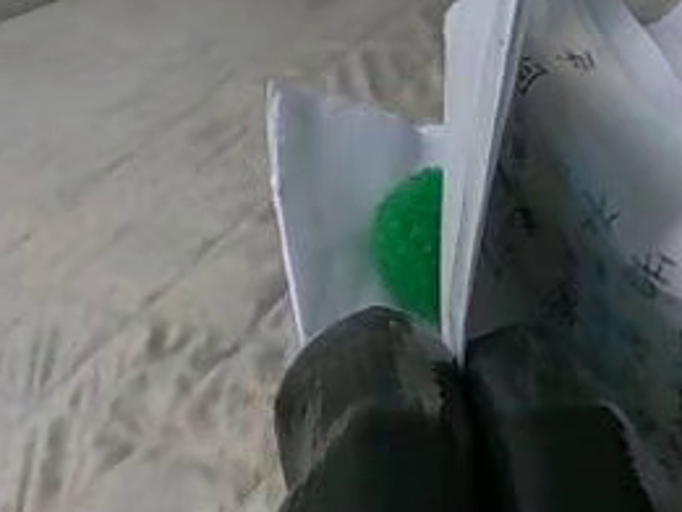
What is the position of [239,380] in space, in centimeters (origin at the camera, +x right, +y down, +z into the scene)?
(-6.1, 7.5, 63.1)

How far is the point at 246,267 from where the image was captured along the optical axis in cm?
73.1

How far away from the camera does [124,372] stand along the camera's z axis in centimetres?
67.2

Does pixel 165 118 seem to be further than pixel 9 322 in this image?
Yes

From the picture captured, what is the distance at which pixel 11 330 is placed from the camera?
29.63 inches

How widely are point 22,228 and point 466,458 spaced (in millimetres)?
853

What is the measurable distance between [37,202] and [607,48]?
0.85 meters

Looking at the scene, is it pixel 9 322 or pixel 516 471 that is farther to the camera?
pixel 9 322

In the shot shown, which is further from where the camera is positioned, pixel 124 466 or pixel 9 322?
pixel 9 322

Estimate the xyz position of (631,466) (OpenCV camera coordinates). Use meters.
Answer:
(0.019, 0.014, 0.070)

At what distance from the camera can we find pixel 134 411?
2.080 ft

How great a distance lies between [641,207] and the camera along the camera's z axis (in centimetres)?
11.2

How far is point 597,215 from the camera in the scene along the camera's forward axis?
11.5cm

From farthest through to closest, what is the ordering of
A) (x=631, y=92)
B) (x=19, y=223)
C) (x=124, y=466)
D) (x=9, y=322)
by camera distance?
(x=19, y=223)
(x=9, y=322)
(x=124, y=466)
(x=631, y=92)

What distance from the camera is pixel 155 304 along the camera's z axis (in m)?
0.73

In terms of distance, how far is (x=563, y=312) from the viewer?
118mm

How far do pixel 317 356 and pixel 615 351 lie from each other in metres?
0.04

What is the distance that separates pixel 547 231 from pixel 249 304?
582 mm

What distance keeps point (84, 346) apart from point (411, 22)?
0.47 meters

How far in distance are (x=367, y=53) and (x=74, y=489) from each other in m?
0.52

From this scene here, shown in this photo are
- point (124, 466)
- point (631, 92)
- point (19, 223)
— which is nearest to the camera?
point (631, 92)

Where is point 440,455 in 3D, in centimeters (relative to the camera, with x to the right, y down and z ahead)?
(0.6, 1.3, 6.9)

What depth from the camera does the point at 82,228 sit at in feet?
2.78
